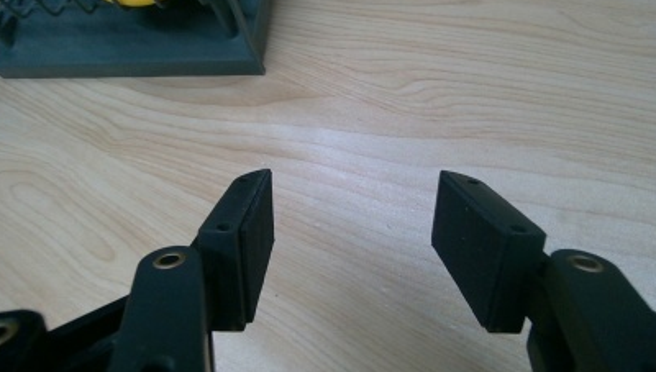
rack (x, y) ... 141,51
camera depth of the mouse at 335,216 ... Not found.
